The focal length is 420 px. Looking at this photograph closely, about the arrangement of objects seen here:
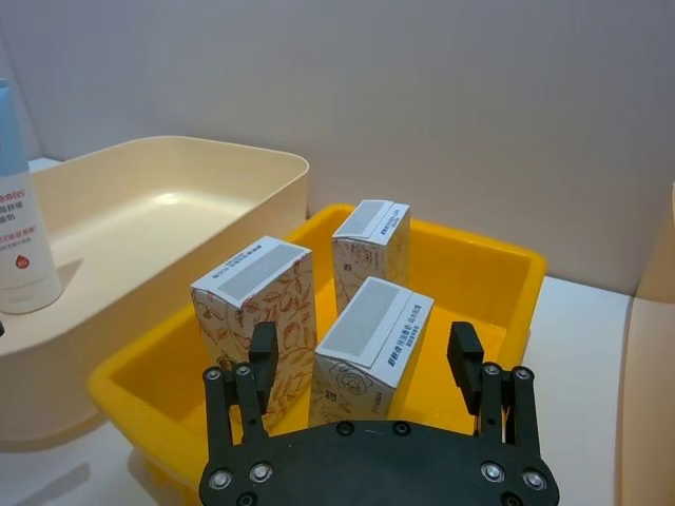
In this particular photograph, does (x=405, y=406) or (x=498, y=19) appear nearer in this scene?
(x=405, y=406)

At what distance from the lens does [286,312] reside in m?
0.229

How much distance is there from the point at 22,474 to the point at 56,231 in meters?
0.282

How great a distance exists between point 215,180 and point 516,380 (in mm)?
449

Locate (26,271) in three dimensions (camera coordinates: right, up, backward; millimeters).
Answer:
(-250, -15, -329)

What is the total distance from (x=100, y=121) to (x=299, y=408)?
0.551 m

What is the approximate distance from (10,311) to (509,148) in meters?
0.445

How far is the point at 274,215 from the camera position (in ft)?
1.237

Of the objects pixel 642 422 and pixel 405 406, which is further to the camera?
pixel 405 406

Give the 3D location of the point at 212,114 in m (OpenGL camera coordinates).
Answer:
(-0.153, 0.167, -0.498)

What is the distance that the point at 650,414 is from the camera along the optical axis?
202mm

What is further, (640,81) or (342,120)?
(342,120)

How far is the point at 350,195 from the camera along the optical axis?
0.463 metres

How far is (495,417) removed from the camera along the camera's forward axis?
13.2 cm

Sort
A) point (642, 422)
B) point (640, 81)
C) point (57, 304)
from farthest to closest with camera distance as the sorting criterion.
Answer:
point (57, 304) → point (640, 81) → point (642, 422)

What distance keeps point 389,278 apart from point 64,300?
293 mm

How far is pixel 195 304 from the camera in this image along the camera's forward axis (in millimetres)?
212

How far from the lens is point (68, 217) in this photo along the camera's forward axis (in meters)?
0.445

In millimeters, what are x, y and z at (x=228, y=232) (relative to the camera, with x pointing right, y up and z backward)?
(-85, 16, -317)

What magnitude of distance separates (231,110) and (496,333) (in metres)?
0.373

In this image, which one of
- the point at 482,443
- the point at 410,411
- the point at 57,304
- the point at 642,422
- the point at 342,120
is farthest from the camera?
the point at 342,120

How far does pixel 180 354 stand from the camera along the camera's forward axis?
0.773 ft

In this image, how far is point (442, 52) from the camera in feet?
1.152
